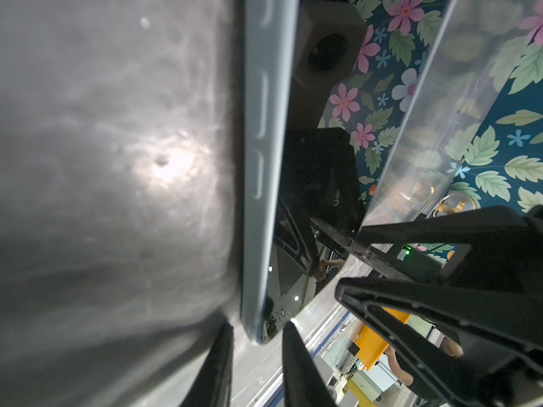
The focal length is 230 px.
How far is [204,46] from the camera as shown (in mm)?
39

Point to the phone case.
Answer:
(256,140)

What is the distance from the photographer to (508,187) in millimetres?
496

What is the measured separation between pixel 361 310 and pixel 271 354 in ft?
0.274

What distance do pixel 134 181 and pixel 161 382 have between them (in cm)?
7.5

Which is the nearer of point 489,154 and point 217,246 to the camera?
point 217,246

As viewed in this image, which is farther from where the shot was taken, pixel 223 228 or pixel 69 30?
pixel 223 228

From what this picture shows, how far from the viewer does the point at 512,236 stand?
0.110 m

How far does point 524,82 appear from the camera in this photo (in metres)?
0.423

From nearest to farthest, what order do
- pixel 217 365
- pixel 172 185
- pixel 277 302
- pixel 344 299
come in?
pixel 172 185 < pixel 217 365 < pixel 277 302 < pixel 344 299

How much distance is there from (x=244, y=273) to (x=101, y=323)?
0.041 meters

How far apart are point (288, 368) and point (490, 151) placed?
24.72 inches

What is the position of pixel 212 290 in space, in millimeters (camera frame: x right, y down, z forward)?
(-20, 27, 75)

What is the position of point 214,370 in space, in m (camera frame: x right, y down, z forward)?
(-0.017, 0.046, 0.066)

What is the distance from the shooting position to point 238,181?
60mm

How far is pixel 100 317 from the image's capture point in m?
0.049

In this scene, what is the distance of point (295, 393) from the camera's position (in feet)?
0.205

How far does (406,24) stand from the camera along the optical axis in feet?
0.265
